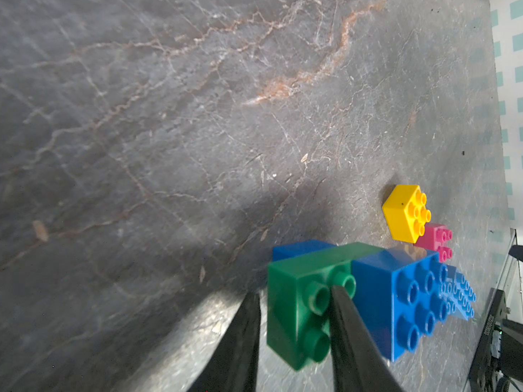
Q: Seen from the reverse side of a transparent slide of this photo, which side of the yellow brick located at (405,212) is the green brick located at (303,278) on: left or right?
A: Right.
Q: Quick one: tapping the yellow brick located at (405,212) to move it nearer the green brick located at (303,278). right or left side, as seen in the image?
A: Right.
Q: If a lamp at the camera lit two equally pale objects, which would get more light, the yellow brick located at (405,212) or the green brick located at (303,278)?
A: The green brick.
